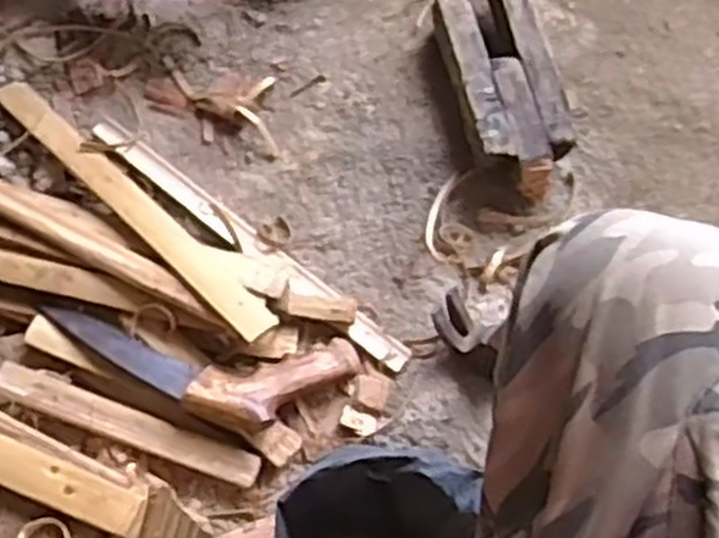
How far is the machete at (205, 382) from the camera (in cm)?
80.3
